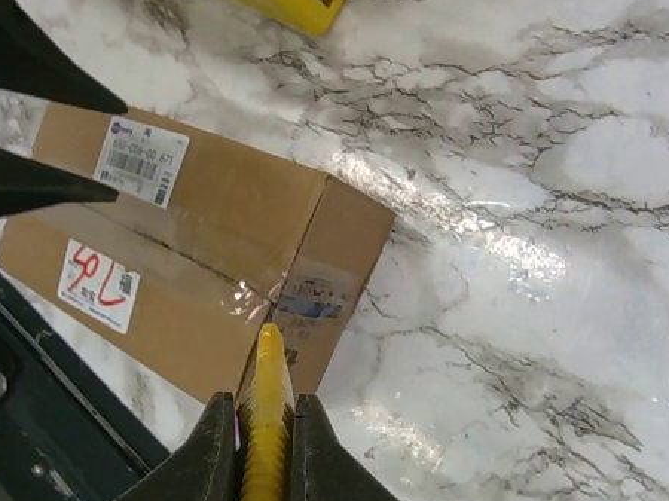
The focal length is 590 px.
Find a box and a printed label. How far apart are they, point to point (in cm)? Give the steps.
Box: at (225, 237), depth ≈ 33.3 cm
Printed label: at (141, 156), depth ≈ 37.2 cm
Offset across the image ≈ 8.2 cm
Depth offset = 37.2 - 33.3 = 3.9 cm
Total distance = √(offset across the image² + depth offset²) = √(8.2² + 3.9²) = 9.1 cm
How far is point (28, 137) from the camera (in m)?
0.59
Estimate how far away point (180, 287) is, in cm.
34.4
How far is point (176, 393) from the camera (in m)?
0.47
